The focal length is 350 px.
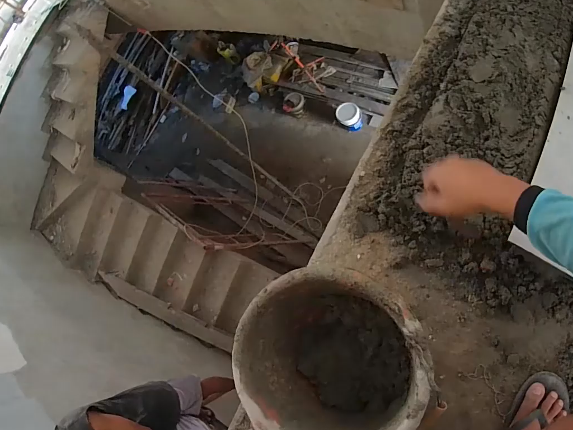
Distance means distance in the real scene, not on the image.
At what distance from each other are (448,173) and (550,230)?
155 mm

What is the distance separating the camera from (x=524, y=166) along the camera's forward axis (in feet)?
1.558

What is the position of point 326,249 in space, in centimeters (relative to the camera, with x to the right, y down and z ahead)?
(7.7, 6.7, 66.2)

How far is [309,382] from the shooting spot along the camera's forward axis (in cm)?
55.9

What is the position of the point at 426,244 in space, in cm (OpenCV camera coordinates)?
(24.5, 4.8, 57.1)

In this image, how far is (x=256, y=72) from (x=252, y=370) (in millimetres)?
4393

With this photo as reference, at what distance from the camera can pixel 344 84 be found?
4.087 meters

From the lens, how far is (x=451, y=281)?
1.780ft

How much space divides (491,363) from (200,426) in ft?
4.220

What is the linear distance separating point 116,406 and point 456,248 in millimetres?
1388

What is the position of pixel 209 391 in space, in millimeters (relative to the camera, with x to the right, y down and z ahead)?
(-420, 881, 1567)

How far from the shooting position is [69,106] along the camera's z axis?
2464 millimetres

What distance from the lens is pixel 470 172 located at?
14.98 inches

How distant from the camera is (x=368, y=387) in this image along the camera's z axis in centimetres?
50.6

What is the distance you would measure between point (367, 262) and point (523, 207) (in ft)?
1.139

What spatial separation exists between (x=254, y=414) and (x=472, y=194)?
0.425 m

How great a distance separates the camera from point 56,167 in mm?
2690

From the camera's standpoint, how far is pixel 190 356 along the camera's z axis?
243.7cm
